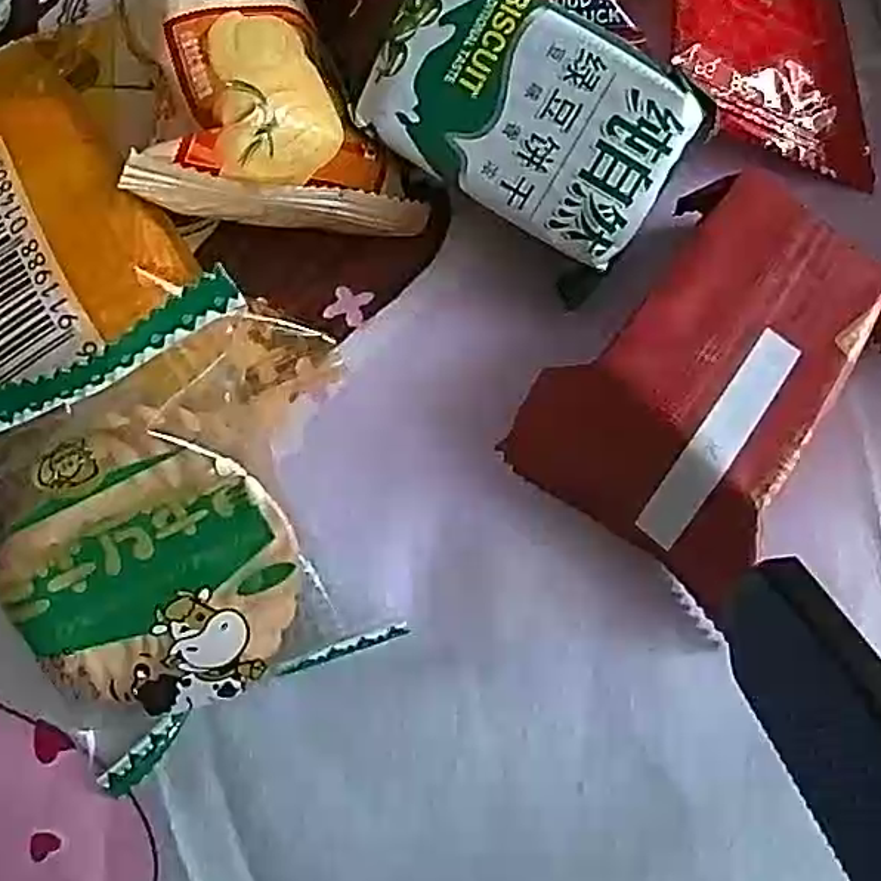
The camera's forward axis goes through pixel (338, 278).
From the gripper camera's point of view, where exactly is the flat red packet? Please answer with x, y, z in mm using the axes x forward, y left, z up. (190, -99, 69)
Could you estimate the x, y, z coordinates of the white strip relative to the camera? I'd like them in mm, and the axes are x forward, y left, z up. (140, -62, -22)
